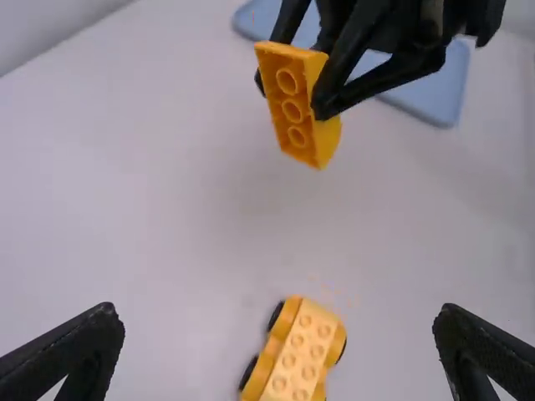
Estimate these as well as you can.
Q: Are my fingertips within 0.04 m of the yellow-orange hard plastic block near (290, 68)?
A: no
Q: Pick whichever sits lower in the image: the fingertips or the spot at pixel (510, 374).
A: the spot at pixel (510, 374)
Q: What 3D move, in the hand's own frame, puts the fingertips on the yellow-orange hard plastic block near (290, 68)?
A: 0.006 m right; 0.064 m up; 0.072 m forward
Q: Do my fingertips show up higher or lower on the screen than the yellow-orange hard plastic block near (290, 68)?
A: lower
